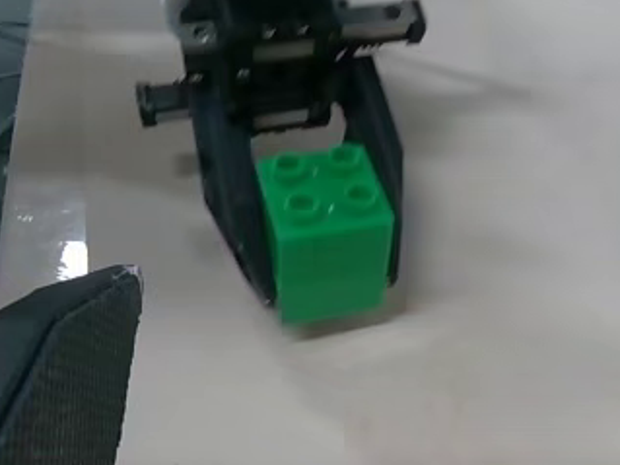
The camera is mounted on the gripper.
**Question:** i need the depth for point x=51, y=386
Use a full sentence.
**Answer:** Point x=51, y=386 has a depth from the camera of 7.2 centimeters.

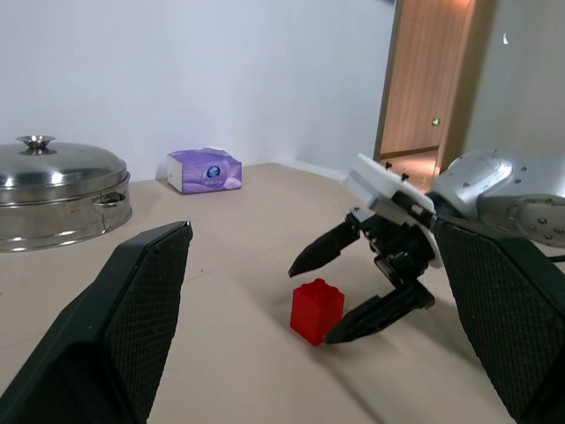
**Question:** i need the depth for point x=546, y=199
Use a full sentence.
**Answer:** Point x=546, y=199 has a depth from the camera of 23.7 centimeters.

